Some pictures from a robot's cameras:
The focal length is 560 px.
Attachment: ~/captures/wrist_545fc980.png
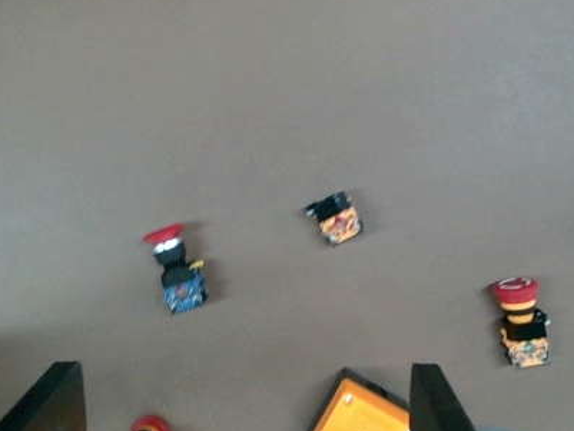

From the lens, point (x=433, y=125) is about 51 cm away.
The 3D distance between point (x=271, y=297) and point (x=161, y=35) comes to 27 cm.
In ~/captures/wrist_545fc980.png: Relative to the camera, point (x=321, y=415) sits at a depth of 54 cm.
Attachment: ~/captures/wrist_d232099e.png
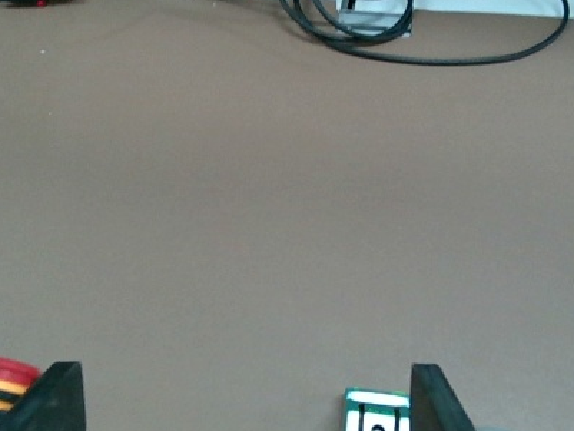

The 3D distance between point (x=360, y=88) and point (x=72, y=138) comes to 28 cm.
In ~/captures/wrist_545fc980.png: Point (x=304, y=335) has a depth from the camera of 53 cm.
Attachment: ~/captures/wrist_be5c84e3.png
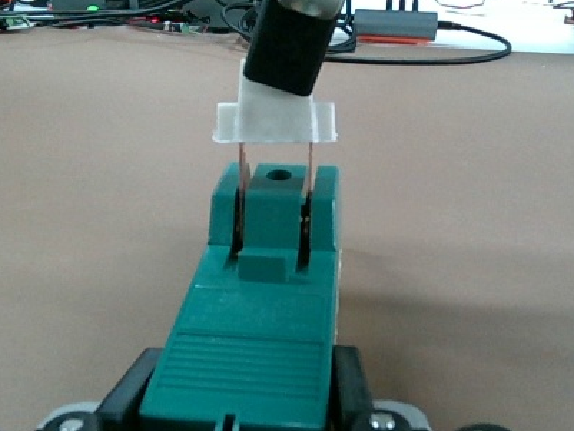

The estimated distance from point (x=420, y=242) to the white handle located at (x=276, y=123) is 10 cm.
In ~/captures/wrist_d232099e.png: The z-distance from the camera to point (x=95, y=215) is 48 cm.
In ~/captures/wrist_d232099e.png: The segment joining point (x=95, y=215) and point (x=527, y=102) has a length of 40 cm.
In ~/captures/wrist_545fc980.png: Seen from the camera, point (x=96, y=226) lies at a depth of 54 cm.
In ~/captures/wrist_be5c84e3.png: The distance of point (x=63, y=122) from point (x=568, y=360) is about 33 cm.
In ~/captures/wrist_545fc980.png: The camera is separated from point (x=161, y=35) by 52 cm.
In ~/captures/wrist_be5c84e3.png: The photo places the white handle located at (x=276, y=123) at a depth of 18 cm.
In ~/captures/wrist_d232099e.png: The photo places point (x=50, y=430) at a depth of 13 cm.
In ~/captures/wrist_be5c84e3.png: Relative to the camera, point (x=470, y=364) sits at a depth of 18 cm.
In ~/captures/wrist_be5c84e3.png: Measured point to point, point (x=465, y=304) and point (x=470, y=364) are 3 cm apart.
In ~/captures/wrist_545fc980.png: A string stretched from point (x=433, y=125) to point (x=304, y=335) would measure 23 cm.
